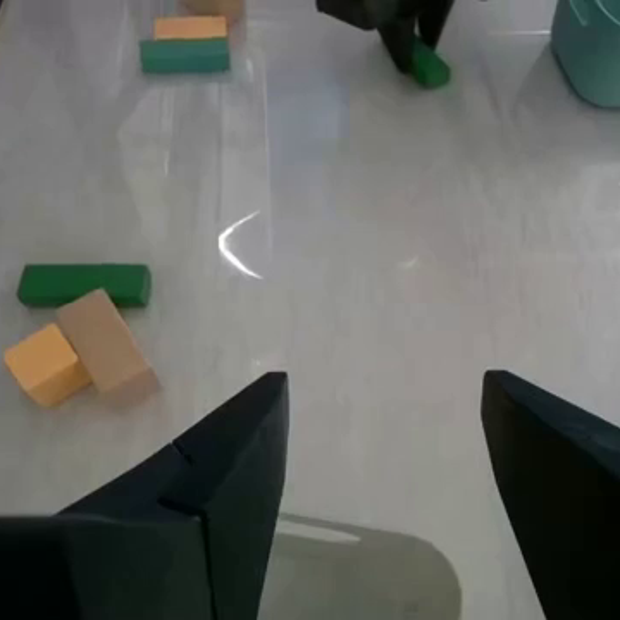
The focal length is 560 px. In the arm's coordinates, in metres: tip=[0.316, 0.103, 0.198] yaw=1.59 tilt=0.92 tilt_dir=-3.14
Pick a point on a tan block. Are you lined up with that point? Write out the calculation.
Tan block: at (42, 359)
Spot straight below the gripper: (356, 555)
Gap right in the picture ~ -0.167 m
Gap up in the picture ~ 0.089 m
Picture right, in the arm's axes = (cos(yaw), sin(yaw)) = (cos(1.59), sin(1.59)) = (-0.019, 1.000)
Picture up, in the arm's axes = (-sin(yaw), cos(yaw)) = (-1.000, -0.019)
Move = gap right * picture right + gap up * picture up = -0.167 * (-0.019, 1.000) + 0.089 * (-1.000, -0.019) = (-0.086, -0.169) m
New position = tip + move = (0.316, 0.103) + (-0.086, -0.169) = (0.230, -0.066) m
Length of the move = sqrt((-0.086)**2 + (-0.169)**2) = 0.190 m
Lined up (within 0.02 m)? 0.190 >= 0.02, so no
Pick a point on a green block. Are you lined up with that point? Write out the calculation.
Green block: at (52, 283)
Spot straight below the gripper: (356, 555)
Gap right in the picture ~ -0.183 m
Gap up in the picture ~ 0.147 m
Picture right, in the arm's axes = (cos(yaw), sin(yaw)) = (cos(1.59), sin(1.59)) = (-0.019, 1.000)
Picture up, in the arm's axes = (-sin(yaw), cos(yaw)) = (-1.000, -0.019)
Move = gap right * picture right + gap up * picture up = -0.183 * (-0.019, 1.000) + 0.147 * (-1.000, -0.019) = (-0.144, -0.186) m
New position = tip + move = (0.316, 0.103) + (-0.144, -0.186) = (0.172, -0.083) m
Length of the move = sqrt((-0.144)**2 + (-0.186)**2) = 0.235 m
Lined up (within 0.02 m)? 0.235 >= 0.02, so no
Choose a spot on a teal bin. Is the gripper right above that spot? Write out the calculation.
Teal bin: at (603, 28)
Spot straight below the gripper: (356, 555)
Gap right in the picture ~ 0.189 m
Gap up in the picture ~ 0.362 m
Picture right, in the arm's axes = (cos(yaw), sin(yaw)) = (cos(1.59), sin(1.59)) = (-0.019, 1.000)
Picture up, in the arm's axes = (-sin(yaw), cos(yaw)) = (-1.000, -0.019)
Move = gap right * picture right + gap up * picture up = 0.189 * (-0.019, 1.000) + 0.362 * (-1.000, -0.019) = (-0.366, 0.182) m
New position = tip + move = (0.316, 0.103) + (-0.366, 0.182) = (-0.050, 0.285) m
Length of the move = sqrt((-0.366)**2 + 0.182**2) = 0.409 m
Lined up (within 0.02 m)? 0.409 >= 0.02, so no
